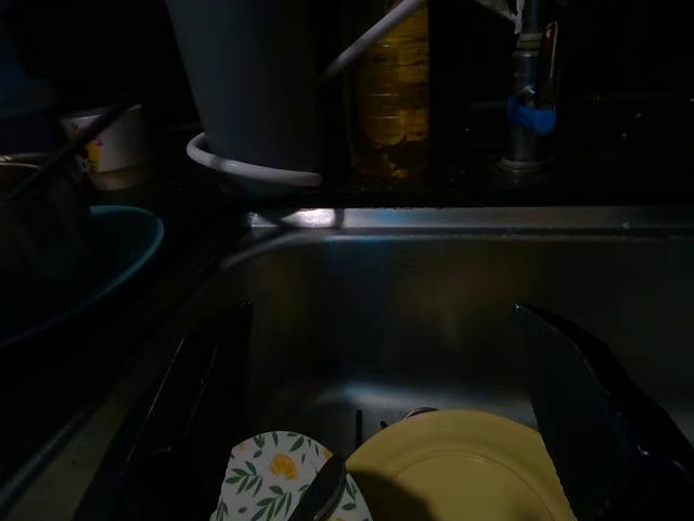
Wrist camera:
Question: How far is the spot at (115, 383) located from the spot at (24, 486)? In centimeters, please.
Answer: 6 centimeters

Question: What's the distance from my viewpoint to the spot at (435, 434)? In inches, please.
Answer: 14 inches

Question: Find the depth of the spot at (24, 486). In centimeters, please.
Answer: 21 centimeters

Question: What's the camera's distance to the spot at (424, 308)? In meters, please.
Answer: 0.40 meters

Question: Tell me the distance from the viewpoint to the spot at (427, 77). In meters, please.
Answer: 0.39 meters

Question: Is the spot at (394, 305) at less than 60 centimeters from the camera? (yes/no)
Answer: Yes

